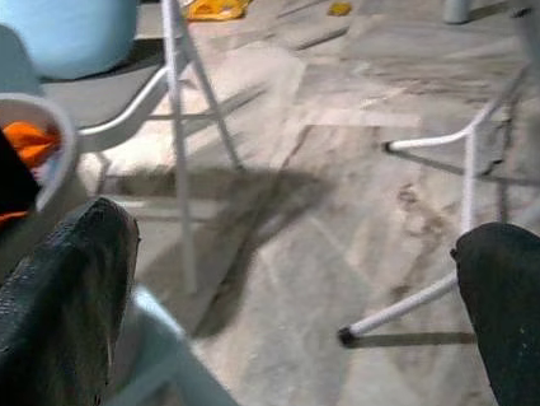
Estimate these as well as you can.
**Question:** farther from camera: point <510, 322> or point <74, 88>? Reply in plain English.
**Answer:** That's point <74, 88>.

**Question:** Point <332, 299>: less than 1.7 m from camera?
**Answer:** Yes

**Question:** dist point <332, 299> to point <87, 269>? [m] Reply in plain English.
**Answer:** It's about 0.96 m.

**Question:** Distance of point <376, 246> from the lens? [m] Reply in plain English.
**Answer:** Close to 1.08 m.

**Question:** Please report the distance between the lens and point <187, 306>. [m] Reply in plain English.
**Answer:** 1.05 m, roughly.

